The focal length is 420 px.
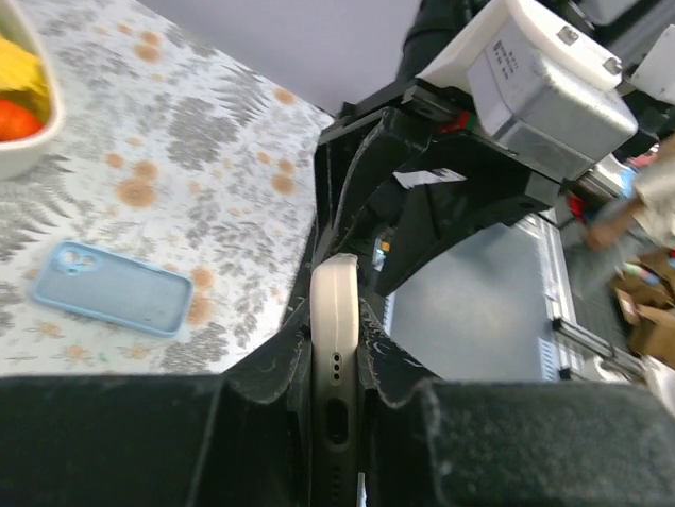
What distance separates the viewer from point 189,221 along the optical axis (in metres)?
0.55

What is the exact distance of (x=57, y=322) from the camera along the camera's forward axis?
0.42 meters

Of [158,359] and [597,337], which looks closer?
[158,359]

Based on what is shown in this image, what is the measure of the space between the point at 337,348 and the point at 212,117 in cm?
64.6

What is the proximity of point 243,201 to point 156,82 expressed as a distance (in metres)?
0.24

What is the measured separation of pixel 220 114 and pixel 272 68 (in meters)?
0.22

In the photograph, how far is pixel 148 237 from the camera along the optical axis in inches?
20.11

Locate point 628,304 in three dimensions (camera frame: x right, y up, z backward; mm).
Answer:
(1916, -336, -2684)

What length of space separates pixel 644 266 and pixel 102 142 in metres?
3.40

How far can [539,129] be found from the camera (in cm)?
12.5

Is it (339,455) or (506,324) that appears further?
(506,324)

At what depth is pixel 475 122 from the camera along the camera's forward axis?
0.17 m

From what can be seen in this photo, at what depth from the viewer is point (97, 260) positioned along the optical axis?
464 millimetres

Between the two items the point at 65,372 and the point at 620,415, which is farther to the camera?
the point at 65,372

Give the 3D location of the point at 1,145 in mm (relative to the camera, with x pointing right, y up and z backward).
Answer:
(-323, 104, -397)

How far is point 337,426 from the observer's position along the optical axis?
9.7 centimetres

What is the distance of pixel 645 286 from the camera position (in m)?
2.75

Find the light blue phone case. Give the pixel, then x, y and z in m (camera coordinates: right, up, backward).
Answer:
[110,301], at (-0.248, -0.052, -0.450)
